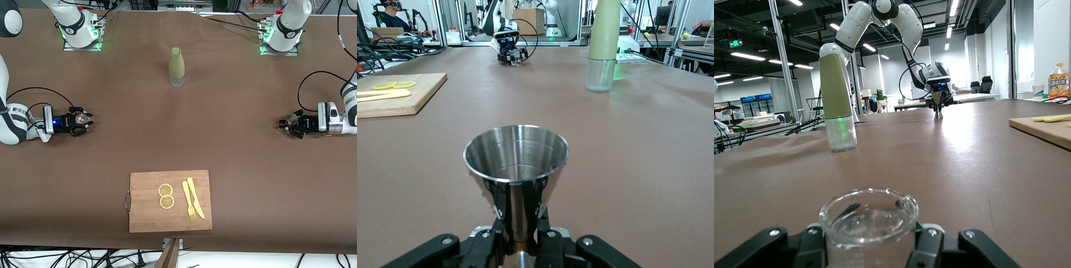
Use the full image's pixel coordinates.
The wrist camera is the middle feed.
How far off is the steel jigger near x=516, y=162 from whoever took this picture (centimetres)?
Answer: 14.2 cm.
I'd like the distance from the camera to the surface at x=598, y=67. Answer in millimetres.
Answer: 557 mm.
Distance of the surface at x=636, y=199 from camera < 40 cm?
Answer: Yes.
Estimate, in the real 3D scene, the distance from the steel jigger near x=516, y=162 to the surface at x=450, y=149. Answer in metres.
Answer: 0.212 m.
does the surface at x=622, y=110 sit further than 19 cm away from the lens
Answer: Yes.
